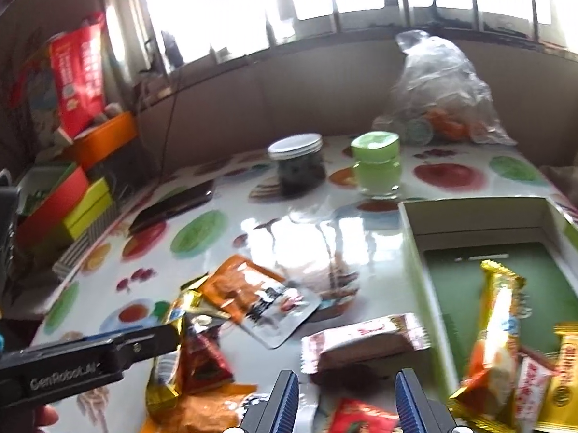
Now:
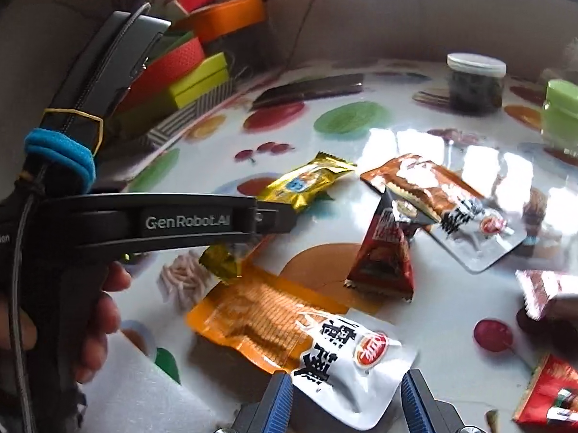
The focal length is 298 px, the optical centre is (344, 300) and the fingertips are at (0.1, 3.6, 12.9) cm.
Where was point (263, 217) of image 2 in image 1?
[141, 346]
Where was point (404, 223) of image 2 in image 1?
[203, 331]
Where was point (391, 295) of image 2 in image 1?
[215, 384]
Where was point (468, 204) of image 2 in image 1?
[270, 291]
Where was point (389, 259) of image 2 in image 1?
[208, 360]
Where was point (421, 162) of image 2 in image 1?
[239, 264]
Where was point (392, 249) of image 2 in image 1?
[204, 354]
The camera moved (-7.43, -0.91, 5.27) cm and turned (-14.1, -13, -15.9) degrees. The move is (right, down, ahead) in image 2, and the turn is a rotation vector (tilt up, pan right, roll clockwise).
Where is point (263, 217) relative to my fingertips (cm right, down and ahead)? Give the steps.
In image 1: (141, 346)
Lens distortion: too large to triangulate
Estimated depth ≈ 15.4 cm
Right of the camera ≈ -4.4 cm
Down from the camera ≈ -4.6 cm
From the fingertips = (right, down, depth) - fingertips = (-4.4, -4.6, 15.4) - (0.1, 3.6, 12.9) = (-4.5, -8.2, 2.5) cm
Would the fingertips close on that exact spot? no
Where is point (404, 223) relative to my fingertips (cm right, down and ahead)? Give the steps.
In image 1: (203, 331)
Lens distortion: too large to triangulate
Estimated depth ≈ 14.6 cm
Right of the camera ≈ 3.1 cm
Down from the camera ≈ -4.0 cm
From the fingertips = (right, down, depth) - fingertips = (3.1, -4.0, 14.6) - (0.1, 3.6, 12.9) = (3.0, -7.6, 1.7) cm
Would the fingertips close on that exact spot? no
